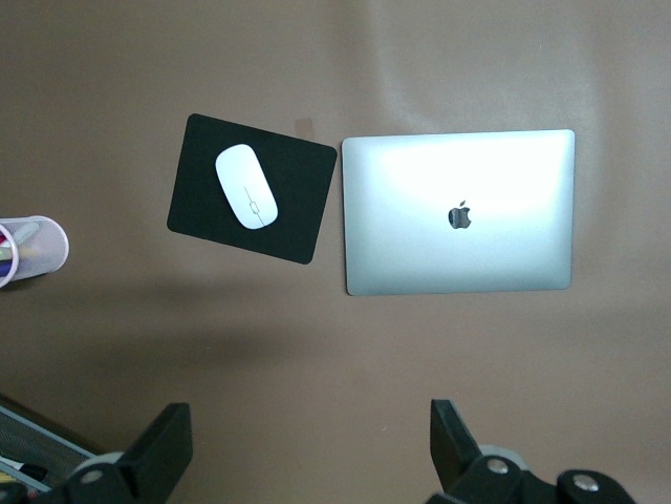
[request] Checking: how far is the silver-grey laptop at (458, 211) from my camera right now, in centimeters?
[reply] 54.0
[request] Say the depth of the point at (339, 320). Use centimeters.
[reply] 56.8
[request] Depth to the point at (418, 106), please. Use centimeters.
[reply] 53.0
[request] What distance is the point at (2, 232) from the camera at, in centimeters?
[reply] 48.3
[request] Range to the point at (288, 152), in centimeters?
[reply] 54.1
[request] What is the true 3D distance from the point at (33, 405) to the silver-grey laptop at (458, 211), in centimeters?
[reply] 67.6
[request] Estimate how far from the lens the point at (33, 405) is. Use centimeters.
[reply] 59.6
